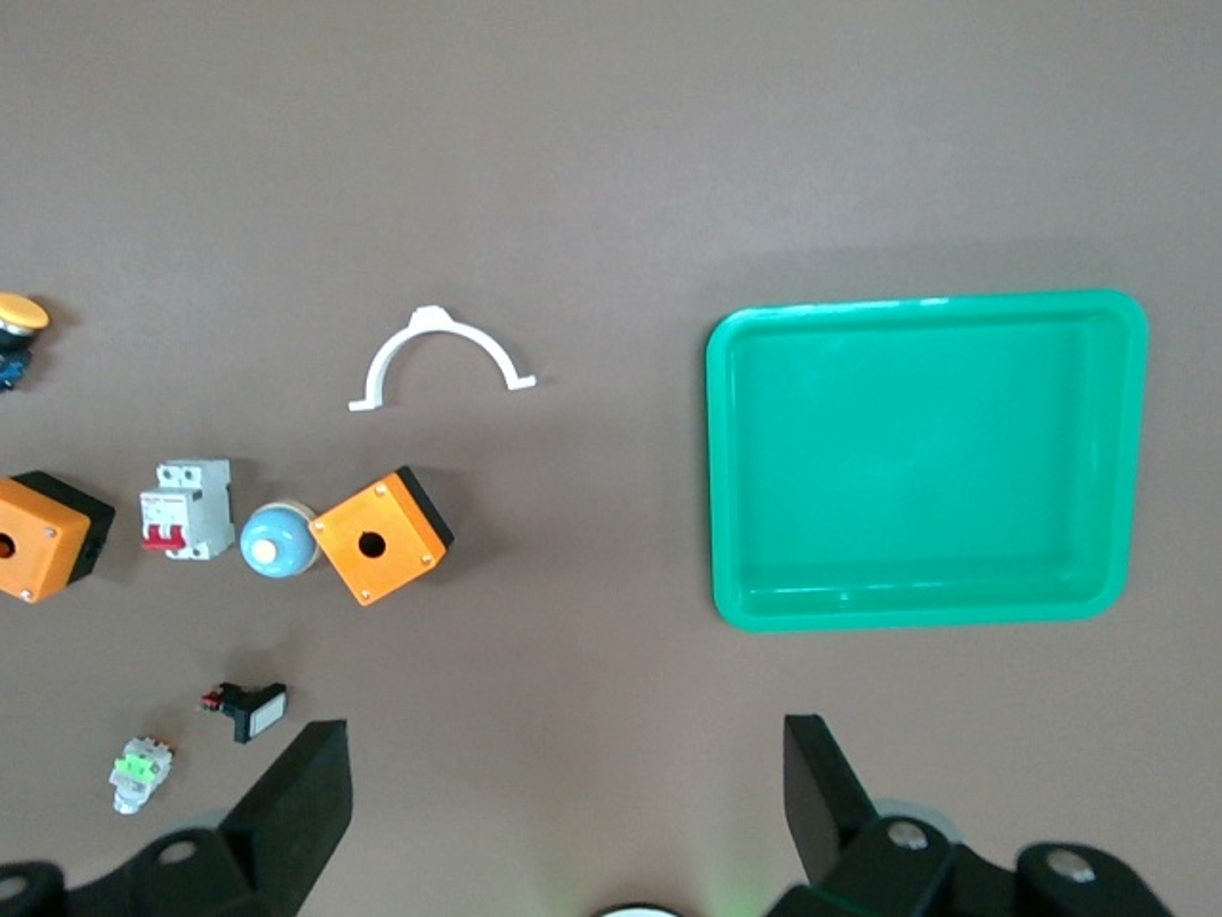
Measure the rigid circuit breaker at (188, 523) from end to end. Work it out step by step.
True span ≈ 7.7 cm
Edges: (188, 461), (188, 558)
Span in the image = 558 - 461 = 97 px
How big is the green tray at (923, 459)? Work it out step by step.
True span ≈ 33.5 cm
Edges: (710, 470), (1137, 452)
Span in the image = √((1137 - 710)² + (470 - 452)²) = 427 px
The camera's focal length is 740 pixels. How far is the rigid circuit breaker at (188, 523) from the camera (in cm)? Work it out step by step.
Distance = focal length · true span / span in the image = 740 · 7.7 / 97 = 58.7 cm
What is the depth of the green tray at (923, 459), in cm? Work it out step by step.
Distance = focal length · true span / span in the image = 740 · 33.5 / 427 = 58.1 cm
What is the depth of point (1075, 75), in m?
0.540
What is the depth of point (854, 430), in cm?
60.0
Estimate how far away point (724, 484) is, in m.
0.585
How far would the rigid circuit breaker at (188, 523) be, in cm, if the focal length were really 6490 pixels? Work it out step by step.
Distance = focal length · true span / span in the image = 6490 · 7.7 / 97 = 515.2 cm
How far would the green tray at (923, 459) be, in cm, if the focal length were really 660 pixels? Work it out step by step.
Distance = focal length · true span / span in the image = 660 · 33.5 / 427 = 51.8 cm
